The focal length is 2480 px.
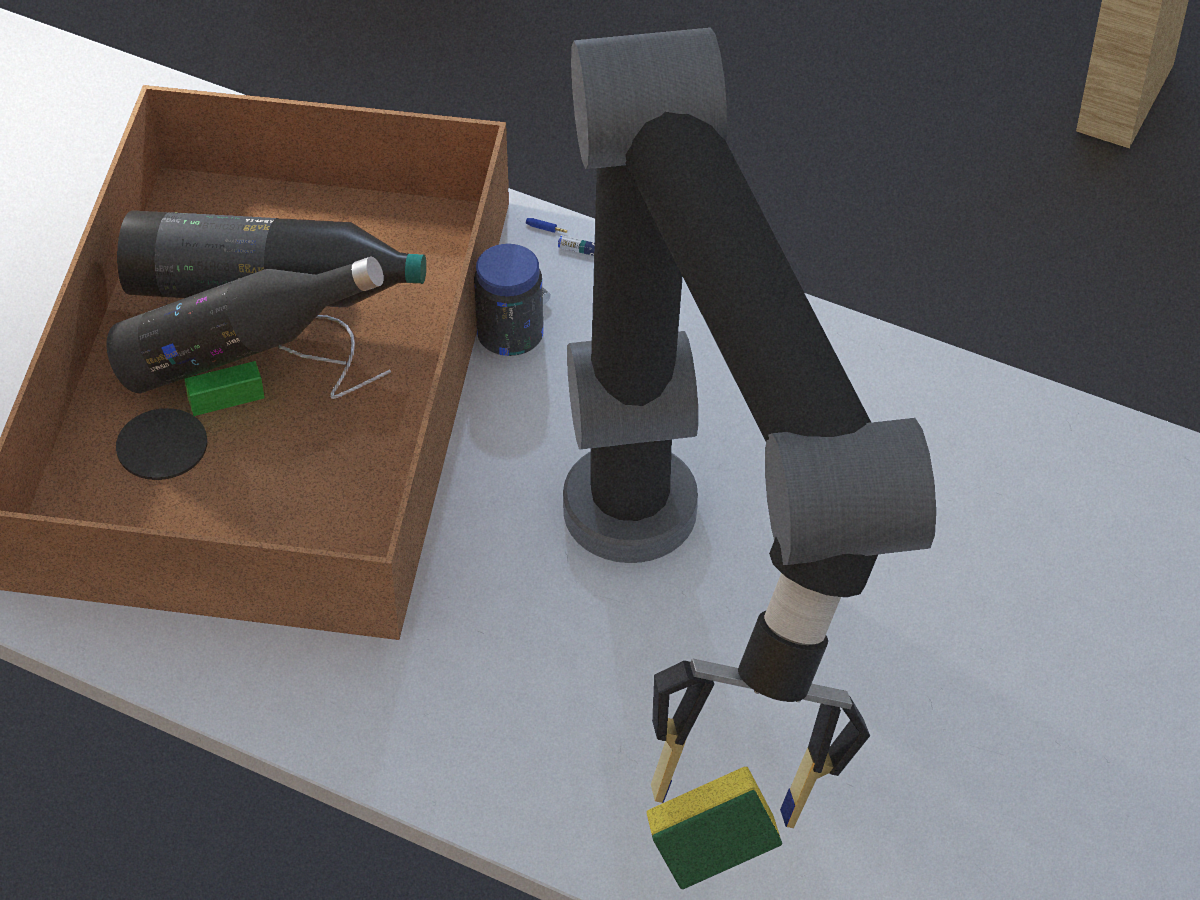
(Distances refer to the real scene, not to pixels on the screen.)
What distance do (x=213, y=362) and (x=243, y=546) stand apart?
0.896 feet

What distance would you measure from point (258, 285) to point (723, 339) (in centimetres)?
69.9

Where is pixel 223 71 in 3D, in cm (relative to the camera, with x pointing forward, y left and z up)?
(378.9, 57.6, 57.9)

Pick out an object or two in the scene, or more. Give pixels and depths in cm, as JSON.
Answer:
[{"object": "coaster", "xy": [161, 444], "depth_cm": 250.6}]

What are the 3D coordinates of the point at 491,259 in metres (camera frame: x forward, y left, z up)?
(2.536, 0.111, 0.195)

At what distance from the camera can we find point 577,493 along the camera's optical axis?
242.9cm

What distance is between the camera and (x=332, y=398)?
2.548 meters

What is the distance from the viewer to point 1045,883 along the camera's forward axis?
2188 mm

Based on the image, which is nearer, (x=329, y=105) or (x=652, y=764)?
(x=652, y=764)

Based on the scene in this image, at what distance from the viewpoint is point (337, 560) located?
2275mm

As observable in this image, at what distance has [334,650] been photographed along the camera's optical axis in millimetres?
2351

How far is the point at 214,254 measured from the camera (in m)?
2.523

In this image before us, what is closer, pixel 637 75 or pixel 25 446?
pixel 637 75

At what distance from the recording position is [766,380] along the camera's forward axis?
186.2 centimetres

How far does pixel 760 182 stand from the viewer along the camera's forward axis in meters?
3.632

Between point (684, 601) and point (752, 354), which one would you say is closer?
point (752, 354)

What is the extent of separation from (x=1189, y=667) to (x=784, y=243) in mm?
1345

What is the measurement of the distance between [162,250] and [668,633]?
65.9cm
